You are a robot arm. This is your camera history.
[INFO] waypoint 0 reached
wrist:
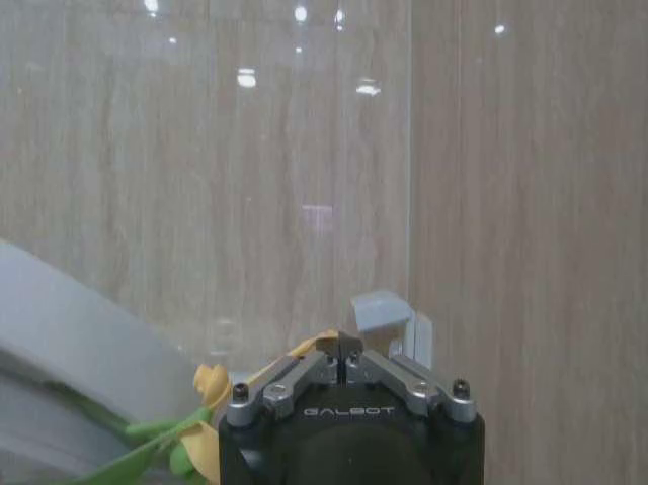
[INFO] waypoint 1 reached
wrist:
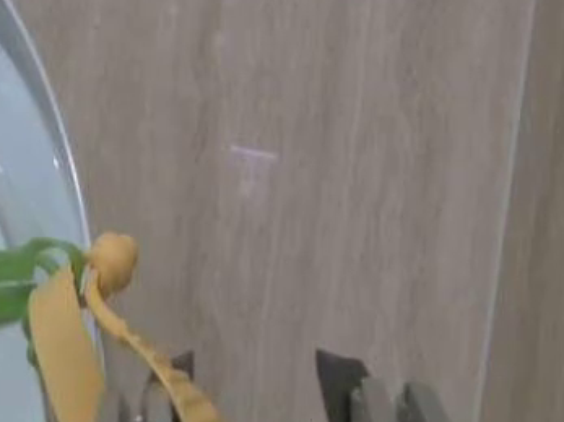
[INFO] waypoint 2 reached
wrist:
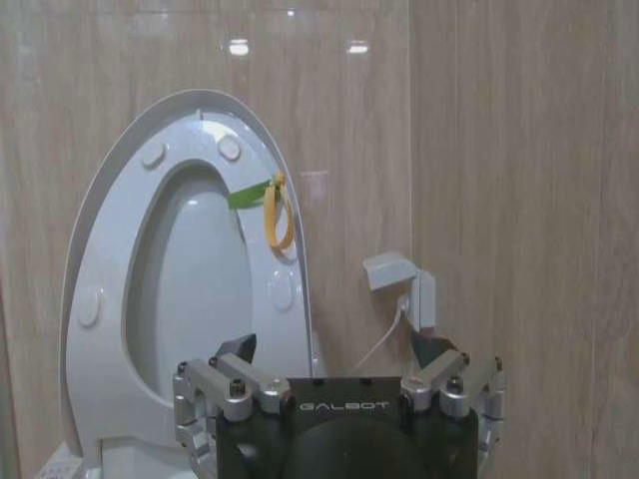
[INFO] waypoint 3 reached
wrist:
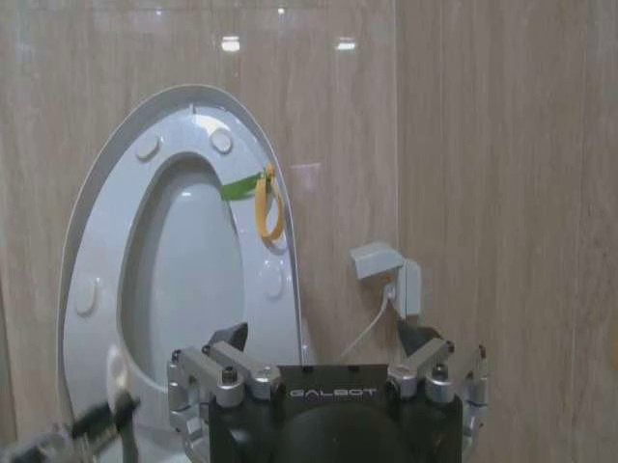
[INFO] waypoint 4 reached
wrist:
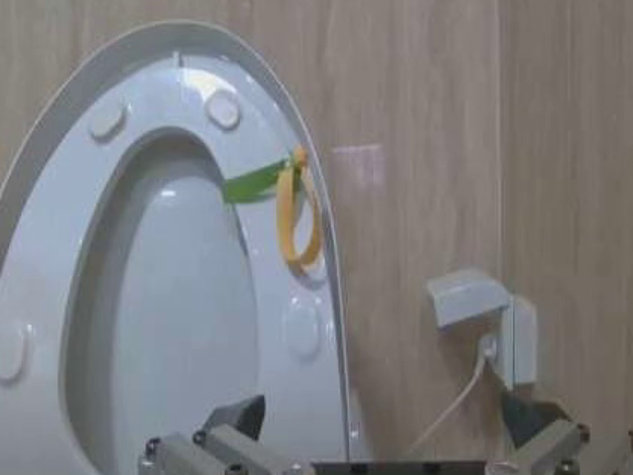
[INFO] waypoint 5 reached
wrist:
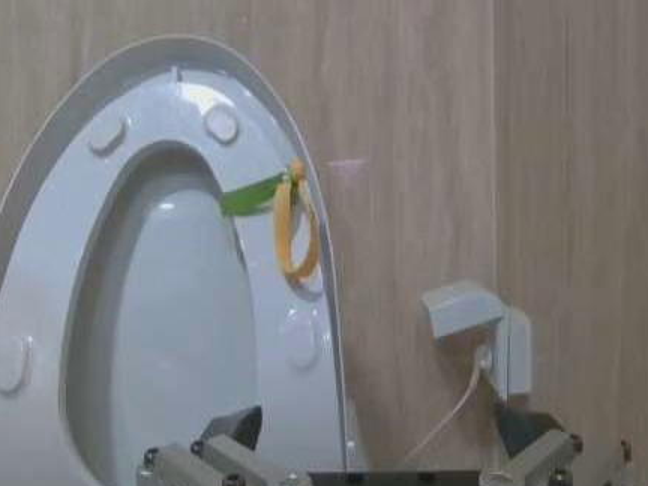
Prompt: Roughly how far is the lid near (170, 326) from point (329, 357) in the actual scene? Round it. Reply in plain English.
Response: About 21 centimeters, straight-line.

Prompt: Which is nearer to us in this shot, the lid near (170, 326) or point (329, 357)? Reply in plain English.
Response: The closer one is point (329, 357).

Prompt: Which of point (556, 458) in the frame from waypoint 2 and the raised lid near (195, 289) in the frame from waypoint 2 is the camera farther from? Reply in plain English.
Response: The raised lid near (195, 289) in the frame from waypoint 2, by depth.

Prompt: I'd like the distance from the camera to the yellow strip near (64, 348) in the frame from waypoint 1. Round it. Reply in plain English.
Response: It's 17 centimeters away.

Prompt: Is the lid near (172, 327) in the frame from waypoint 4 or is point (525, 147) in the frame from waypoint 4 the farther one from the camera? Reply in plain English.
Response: The farther one is point (525, 147) in the frame from waypoint 4.

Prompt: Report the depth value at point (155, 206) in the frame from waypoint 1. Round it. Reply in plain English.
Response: The camera is 49 centimeters from point (155, 206) in the frame from waypoint 1.

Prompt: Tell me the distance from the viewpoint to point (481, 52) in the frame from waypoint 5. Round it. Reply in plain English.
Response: Its depth is about 84 centimeters.

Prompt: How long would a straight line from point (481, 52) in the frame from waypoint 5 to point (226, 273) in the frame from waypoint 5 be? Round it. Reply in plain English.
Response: approx 55 centimeters

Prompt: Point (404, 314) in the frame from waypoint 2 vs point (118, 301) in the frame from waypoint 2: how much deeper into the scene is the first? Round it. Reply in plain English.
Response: By about 32 centimeters.

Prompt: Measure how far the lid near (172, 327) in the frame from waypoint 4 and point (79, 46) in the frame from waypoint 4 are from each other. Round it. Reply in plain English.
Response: My estimate is 47 centimeters.

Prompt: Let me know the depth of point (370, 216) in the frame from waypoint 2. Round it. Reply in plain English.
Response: Depth: 87 centimeters.

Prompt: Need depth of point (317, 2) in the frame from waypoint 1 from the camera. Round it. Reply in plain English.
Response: That's 50 centimeters.

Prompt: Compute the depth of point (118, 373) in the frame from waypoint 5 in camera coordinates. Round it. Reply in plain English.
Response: That's 57 centimeters.

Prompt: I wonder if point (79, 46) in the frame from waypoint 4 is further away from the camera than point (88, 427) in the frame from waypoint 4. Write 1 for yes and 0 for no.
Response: 1

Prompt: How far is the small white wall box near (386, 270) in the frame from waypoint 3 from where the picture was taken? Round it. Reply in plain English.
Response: It's about 75 centimeters away.

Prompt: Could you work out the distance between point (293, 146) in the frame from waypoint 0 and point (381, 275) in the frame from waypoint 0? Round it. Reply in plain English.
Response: Straight line: 29 centimeters.

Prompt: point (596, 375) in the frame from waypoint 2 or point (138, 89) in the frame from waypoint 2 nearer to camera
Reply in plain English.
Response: Point (596, 375) in the frame from waypoint 2 is nearer the lens.

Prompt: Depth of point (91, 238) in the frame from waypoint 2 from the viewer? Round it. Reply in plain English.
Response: Roughly 52 centimeters.

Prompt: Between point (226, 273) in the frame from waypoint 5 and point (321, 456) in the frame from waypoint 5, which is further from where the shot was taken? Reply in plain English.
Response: That's point (226, 273) in the frame from waypoint 5.

